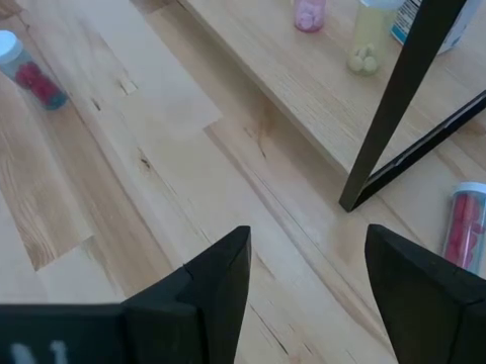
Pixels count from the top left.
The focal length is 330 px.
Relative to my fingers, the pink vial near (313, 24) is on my right.
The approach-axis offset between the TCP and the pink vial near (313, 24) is seventeen centimetres.
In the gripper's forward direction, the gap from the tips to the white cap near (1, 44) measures fifteen centimetres.
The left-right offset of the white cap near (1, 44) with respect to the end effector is twenty-one centimetres left.
